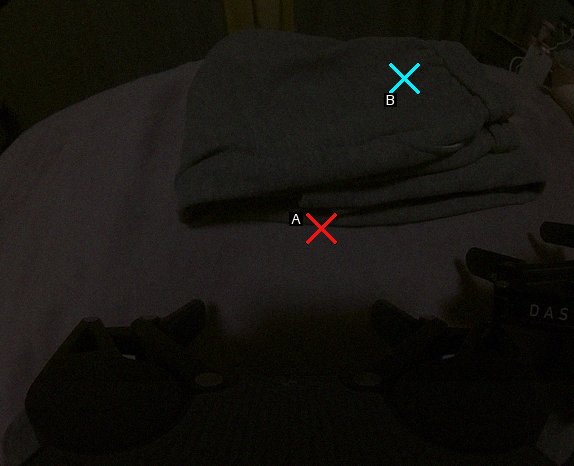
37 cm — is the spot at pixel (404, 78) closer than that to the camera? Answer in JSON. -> {"result": true}
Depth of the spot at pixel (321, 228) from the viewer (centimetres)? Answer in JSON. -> {"result_cm": 18.7}
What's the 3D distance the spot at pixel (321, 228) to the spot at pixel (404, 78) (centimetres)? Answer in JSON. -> {"result_cm": 16.5}
